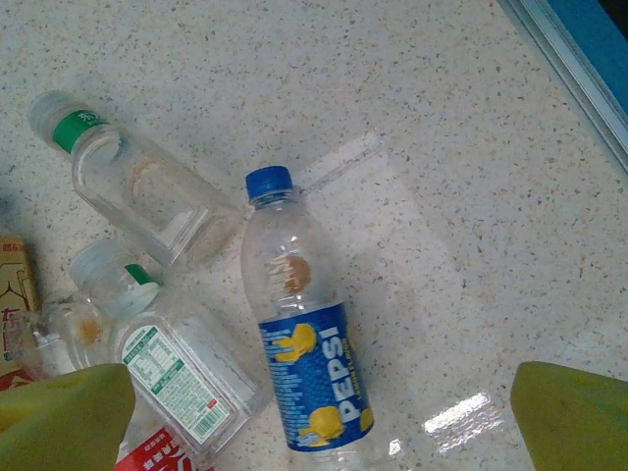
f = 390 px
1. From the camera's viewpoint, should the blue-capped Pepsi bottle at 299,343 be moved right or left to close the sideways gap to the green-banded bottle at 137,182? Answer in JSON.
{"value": "left"}
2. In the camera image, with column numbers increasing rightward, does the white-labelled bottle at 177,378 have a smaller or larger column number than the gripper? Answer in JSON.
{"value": "smaller"}
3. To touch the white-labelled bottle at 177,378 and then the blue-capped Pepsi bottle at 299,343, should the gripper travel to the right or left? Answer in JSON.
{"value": "right"}
